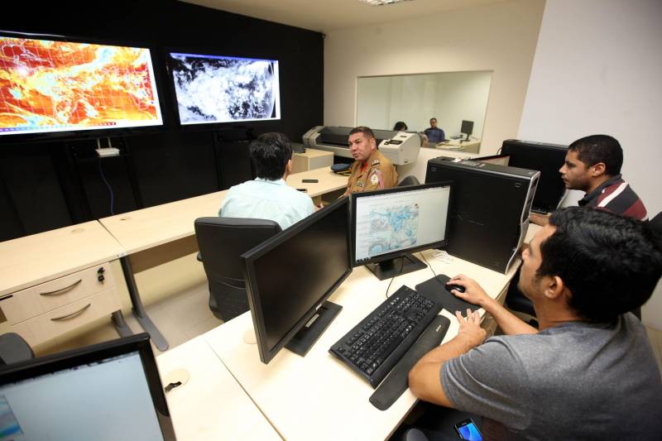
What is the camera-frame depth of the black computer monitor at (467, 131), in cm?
537.1
